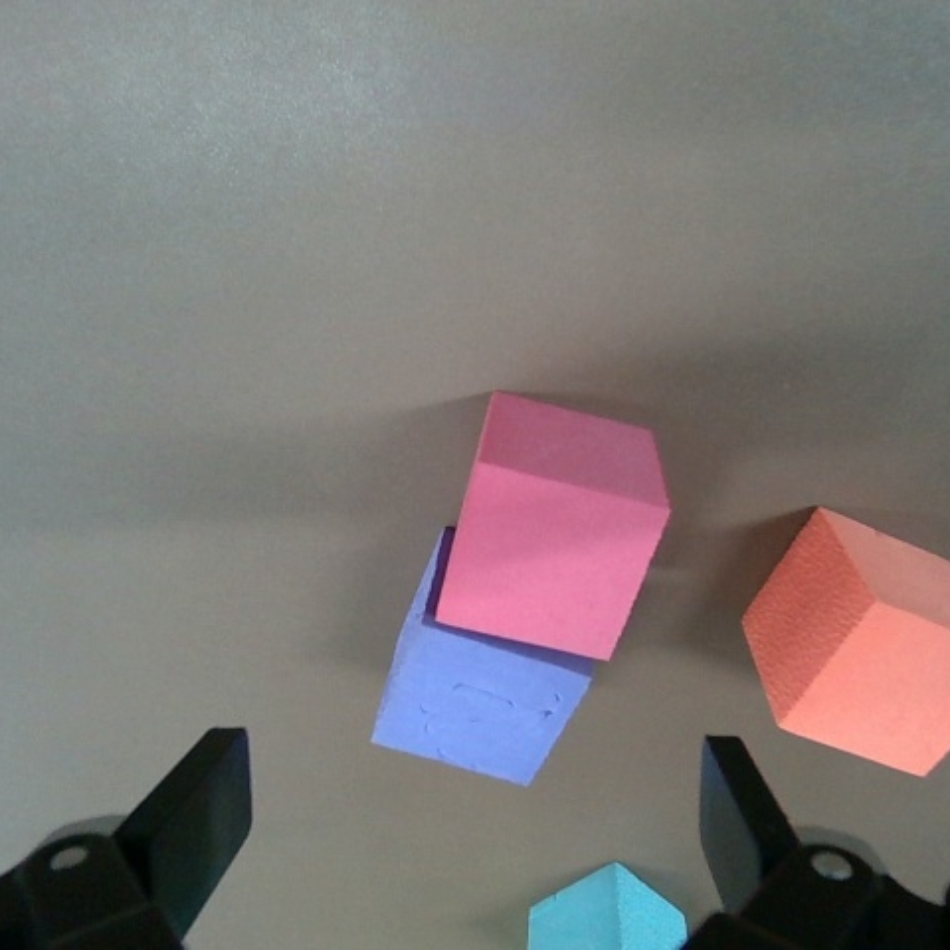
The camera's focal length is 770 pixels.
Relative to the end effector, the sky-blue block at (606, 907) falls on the right.
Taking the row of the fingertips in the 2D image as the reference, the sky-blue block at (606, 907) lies below it.
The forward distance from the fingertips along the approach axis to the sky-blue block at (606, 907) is 0.201 m.
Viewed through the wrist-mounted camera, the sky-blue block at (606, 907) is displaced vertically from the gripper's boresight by 0.167 m down.
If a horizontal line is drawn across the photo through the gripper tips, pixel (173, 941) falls below it.
